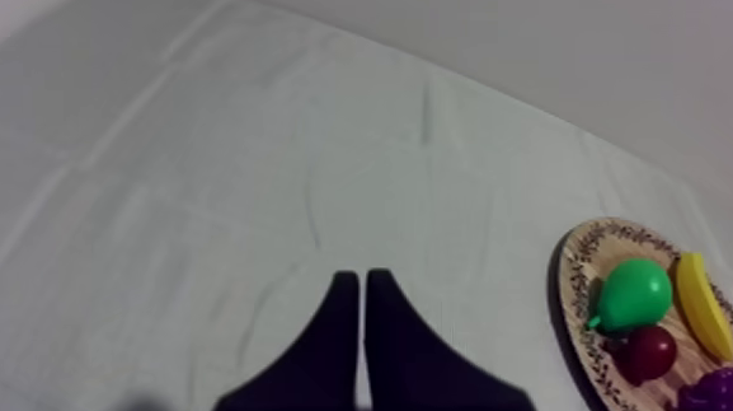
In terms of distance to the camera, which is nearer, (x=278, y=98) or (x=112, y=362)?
(x=112, y=362)

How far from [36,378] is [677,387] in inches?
19.88

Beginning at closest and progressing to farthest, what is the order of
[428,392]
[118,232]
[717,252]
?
1. [428,392]
2. [118,232]
3. [717,252]

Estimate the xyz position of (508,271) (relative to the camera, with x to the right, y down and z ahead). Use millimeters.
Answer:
(126, 58, 420)

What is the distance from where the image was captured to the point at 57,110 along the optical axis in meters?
0.392

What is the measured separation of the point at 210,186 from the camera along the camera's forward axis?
389 millimetres

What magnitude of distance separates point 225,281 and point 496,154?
0.346m

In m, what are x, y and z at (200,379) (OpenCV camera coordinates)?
(-0.101, 0.107, 0.275)

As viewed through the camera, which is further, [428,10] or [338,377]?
[428,10]

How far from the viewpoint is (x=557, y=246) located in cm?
46.4

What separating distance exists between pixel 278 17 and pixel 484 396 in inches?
25.19

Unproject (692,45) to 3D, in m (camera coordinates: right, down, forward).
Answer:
(0.466, -0.225, 0.558)

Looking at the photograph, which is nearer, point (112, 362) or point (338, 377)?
point (338, 377)

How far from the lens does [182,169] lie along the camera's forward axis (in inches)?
15.43

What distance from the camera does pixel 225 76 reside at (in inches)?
19.54

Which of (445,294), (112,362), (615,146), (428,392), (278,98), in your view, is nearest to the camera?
(428,392)

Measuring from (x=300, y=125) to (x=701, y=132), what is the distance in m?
0.627

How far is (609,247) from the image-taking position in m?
0.479

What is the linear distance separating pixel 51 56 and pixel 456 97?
0.490m

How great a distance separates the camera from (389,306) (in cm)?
10.6

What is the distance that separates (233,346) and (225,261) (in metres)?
0.069

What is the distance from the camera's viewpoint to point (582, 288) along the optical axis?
1.359 ft

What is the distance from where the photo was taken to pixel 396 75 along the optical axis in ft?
1.968
